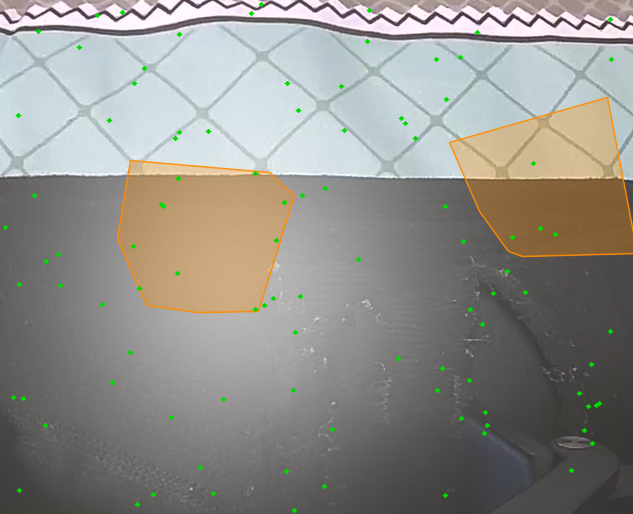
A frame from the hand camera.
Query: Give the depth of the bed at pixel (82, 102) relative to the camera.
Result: about 18.9 cm
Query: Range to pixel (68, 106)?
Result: about 18.8 cm
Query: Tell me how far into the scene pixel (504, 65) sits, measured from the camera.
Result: about 20.6 cm
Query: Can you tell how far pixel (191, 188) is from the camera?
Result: about 16.9 cm
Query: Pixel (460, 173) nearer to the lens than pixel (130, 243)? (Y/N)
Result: N
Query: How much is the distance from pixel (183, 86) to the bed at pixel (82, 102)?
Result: about 3.1 cm
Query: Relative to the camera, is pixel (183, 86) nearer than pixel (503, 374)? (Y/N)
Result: N
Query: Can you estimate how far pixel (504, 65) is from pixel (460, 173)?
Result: about 4.9 cm
